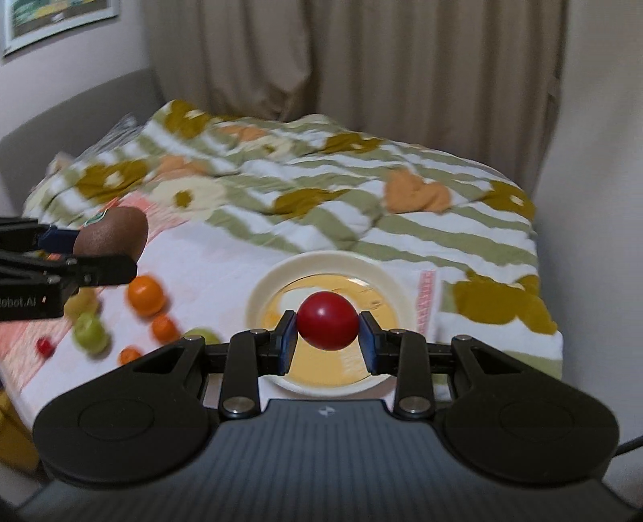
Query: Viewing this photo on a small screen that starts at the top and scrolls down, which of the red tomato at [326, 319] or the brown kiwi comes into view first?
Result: The brown kiwi.
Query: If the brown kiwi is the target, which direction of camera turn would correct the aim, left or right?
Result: Left.
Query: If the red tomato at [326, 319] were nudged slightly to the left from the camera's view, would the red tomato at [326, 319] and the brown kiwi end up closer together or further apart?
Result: Closer together.
